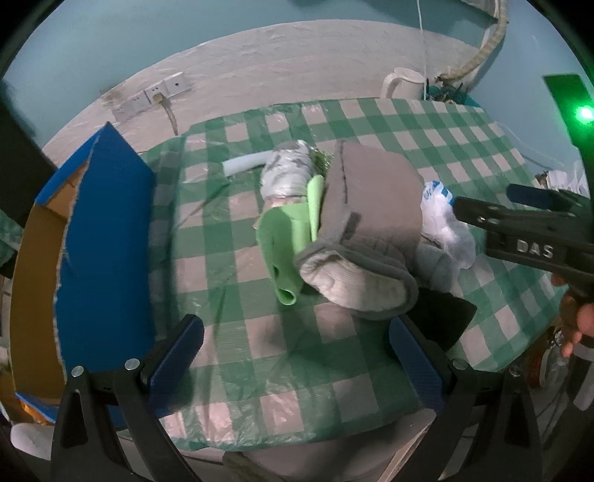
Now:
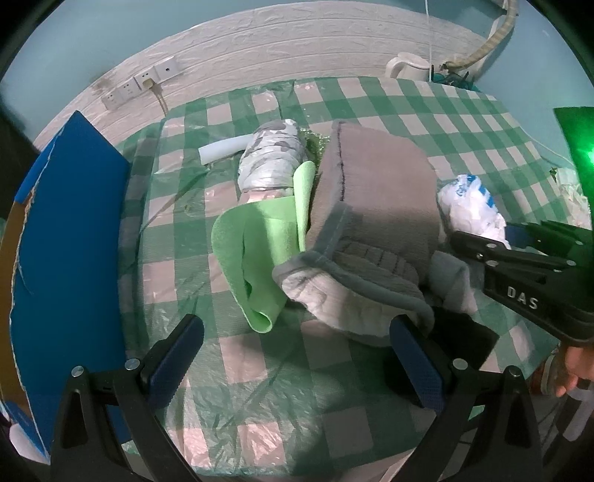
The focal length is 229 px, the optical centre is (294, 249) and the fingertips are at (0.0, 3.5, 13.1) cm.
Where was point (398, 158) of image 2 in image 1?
[390, 171]
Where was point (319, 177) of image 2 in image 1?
[327, 187]
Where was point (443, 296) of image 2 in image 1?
[428, 279]
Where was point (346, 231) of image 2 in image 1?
[348, 226]
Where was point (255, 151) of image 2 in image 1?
[275, 167]
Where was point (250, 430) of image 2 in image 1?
[271, 400]
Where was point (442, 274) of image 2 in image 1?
[426, 261]
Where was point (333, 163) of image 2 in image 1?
[338, 176]
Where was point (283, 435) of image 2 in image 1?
[300, 402]
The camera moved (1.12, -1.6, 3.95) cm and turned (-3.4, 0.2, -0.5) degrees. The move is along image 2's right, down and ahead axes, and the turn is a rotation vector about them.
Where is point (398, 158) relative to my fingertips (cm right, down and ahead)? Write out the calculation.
Match in image 1: (390, 171)
Lens distortion: too large to triangulate
Depth ~ 16.6 cm
Right of the camera ~ 8.7 cm
Down from the camera ~ -7.7 cm
From the fingertips = (right, down, depth) - fingertips = (8.7, -7.7, 16.6) - (0.0, 3.5, 13.1) = (8.7, -11.2, 3.5) cm
Between the fingers? no
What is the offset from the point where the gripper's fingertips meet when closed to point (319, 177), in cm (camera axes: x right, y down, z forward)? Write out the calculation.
Match in image 1: (327, 187)
Lens distortion: small
Without the rotation = (327, 187) rotated by (3.4, -0.2, 0.5) degrees = (327, 172)
Shift in x = 327 - 319 = 8 px, too small to triangulate
Depth ~ 16.2 cm
Right of the camera ~ 1.8 cm
Down from the camera ~ -5.3 cm
From the fingertips = (right, down, depth) - fingertips = (1.8, -5.3, 16.2) - (0.0, 3.5, 13.1) = (1.8, -8.8, 3.1) cm
Between the fingers? no
